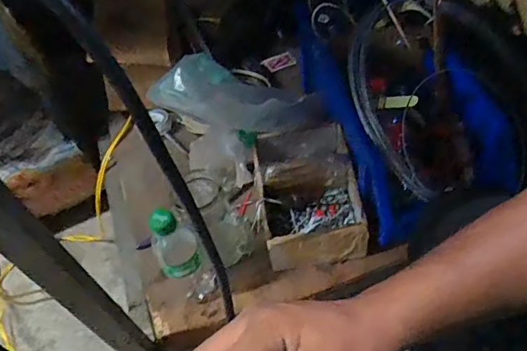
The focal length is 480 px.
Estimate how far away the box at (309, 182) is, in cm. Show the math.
Edge pixels: (295, 133), (323, 265)
Physical size: about 22.1 cm
Apparent size = sqrt((323 - 295)^2 + (265 - 133)^2) = 135 px
Depth = focal length * physical size / apparent size = 480 * 22.1 / 135 = 78.6 cm
